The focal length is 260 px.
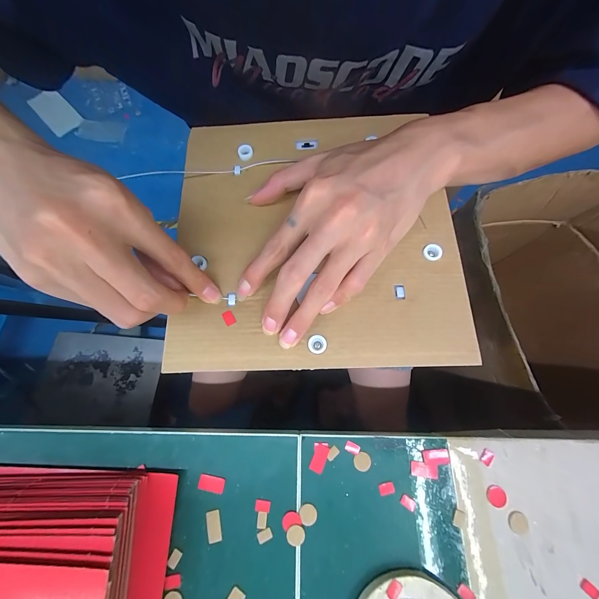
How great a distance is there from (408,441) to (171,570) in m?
0.200

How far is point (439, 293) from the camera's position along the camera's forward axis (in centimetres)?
18.4

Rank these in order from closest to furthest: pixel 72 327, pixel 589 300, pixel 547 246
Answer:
pixel 589 300 < pixel 547 246 < pixel 72 327

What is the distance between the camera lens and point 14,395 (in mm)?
947

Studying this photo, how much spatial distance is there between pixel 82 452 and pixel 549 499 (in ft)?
1.208

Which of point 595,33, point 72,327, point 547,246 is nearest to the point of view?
point 595,33

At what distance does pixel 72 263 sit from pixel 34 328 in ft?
4.391

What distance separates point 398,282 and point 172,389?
2.997 ft

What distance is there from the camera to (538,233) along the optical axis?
2.380 feet

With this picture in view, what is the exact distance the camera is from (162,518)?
0.189 m

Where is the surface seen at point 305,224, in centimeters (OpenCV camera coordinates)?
(0.4, -4.9, 16.8)

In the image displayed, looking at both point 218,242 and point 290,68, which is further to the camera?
point 290,68

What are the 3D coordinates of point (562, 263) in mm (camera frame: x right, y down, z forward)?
(787, -109, 770)

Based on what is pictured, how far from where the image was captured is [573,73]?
19.6 cm

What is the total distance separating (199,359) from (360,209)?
0.147 m

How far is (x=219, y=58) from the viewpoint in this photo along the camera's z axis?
0.785ft

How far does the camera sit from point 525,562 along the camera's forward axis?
7.10 inches

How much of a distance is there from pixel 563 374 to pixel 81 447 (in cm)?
105.9

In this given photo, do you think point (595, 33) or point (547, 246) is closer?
point (595, 33)

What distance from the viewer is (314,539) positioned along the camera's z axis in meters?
0.190

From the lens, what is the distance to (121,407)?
0.801 metres

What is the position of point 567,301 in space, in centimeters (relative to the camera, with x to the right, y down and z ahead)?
(77.5, 0.6, 74.3)

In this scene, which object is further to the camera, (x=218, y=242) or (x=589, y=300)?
(x=589, y=300)
